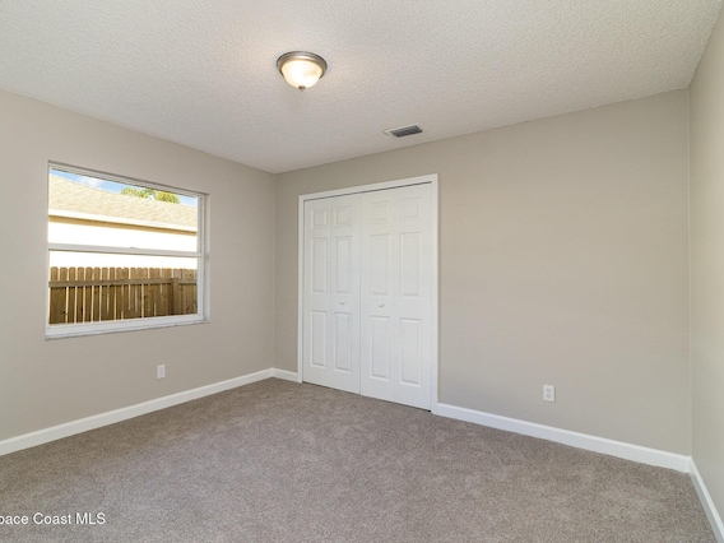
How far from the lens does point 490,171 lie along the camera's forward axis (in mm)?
3266

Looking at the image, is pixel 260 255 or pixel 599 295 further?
pixel 260 255

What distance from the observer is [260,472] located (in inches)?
92.1

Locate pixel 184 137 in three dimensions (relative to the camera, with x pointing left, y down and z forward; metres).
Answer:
(1.63, -1.23, 3.38)

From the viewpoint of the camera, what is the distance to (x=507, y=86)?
2540 mm

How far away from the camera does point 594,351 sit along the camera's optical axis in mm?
2814

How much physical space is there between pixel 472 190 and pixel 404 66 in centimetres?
136

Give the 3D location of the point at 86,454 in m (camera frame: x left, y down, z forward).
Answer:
(1.89, 1.25, 2.49)

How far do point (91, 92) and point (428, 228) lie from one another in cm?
282

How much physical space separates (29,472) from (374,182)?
3481mm

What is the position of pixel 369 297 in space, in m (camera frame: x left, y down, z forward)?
(-0.06, 0.27, 3.94)

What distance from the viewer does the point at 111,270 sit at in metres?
3.19

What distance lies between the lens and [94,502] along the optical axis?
196 cm

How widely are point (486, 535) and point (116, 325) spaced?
315cm

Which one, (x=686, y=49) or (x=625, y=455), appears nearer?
(x=686, y=49)

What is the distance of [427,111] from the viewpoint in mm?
2917

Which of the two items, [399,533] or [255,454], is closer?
[399,533]

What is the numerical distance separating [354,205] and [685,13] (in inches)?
108

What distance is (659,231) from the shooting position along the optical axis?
2.62 meters

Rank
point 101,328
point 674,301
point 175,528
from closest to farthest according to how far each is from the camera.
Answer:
point 175,528 < point 674,301 < point 101,328

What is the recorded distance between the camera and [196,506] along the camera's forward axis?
1.97 m

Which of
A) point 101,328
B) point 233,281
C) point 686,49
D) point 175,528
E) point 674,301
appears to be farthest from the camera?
point 233,281

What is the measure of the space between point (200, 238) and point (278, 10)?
8.69ft
